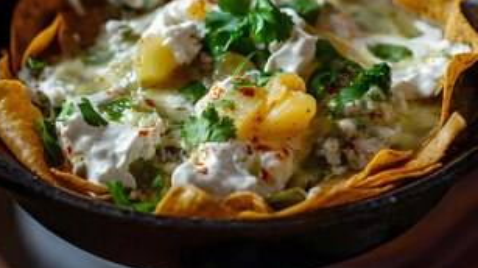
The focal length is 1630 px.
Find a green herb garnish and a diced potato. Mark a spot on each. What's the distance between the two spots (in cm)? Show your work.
Green herb garnish: at (246, 27), depth ≈ 82.1 cm
Diced potato: at (287, 116), depth ≈ 77.2 cm
Offset across the image ≈ 4.6 cm
Depth offset = 82.1 - 77.2 = 4.9 cm
Distance = sqrt(offset across the image^2 + depth offset^2) = sqrt(4.6^2 + 4.9^2) = 6.7 cm
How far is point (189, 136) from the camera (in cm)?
78.6
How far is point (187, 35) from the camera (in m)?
0.82
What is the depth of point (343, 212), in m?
0.71
